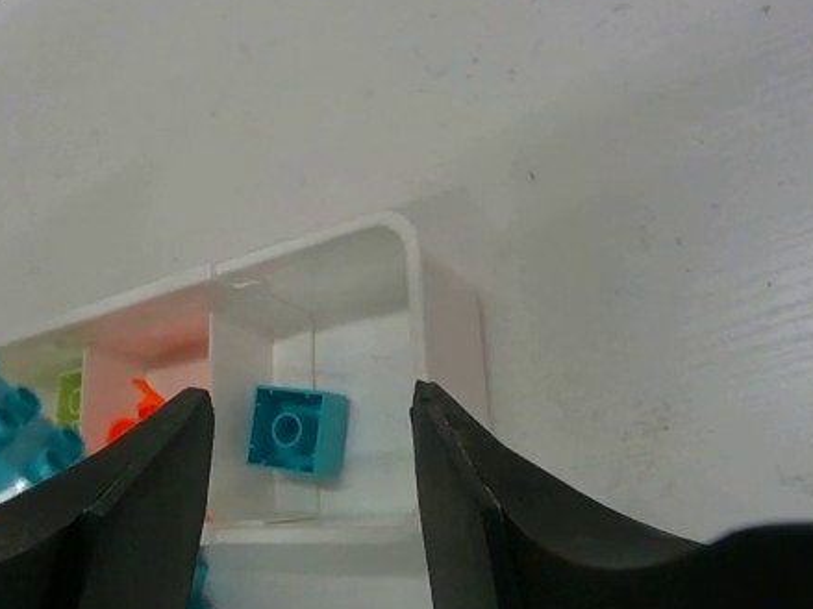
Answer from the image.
The forward distance from the fingertips along the approach axis to the cyan-blue lego at (299, 422) is 6cm.
The lateral move that lines the hand up with the cyan-blue lego at (299, 422) is 1cm left.
